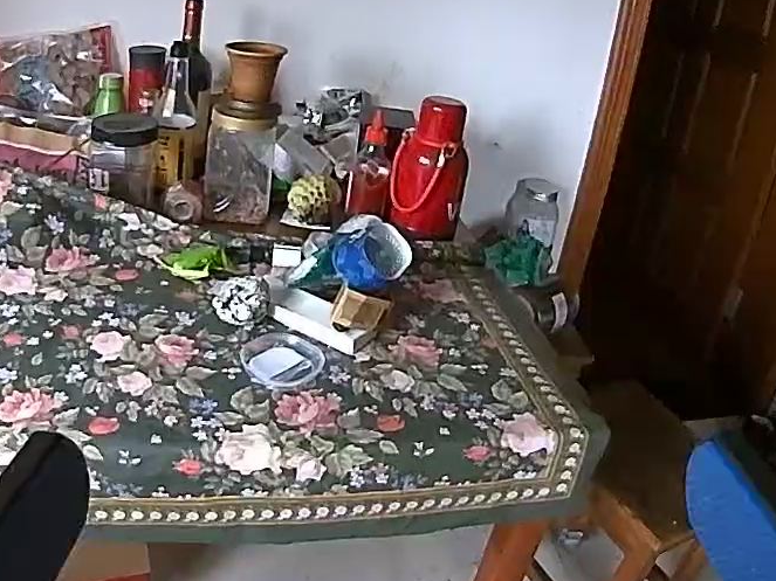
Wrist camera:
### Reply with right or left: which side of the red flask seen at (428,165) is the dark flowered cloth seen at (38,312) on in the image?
left

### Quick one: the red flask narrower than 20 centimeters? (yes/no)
Yes

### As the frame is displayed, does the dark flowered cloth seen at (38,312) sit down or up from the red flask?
down

